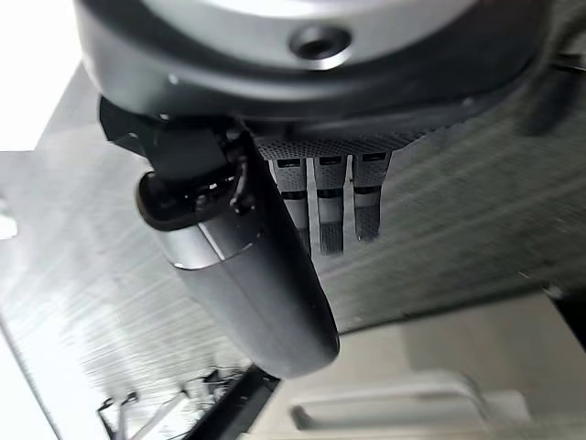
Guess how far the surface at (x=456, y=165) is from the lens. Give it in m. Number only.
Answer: 0.545
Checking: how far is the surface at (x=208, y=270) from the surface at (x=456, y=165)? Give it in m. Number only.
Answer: 0.604
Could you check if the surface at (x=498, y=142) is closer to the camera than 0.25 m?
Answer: No.
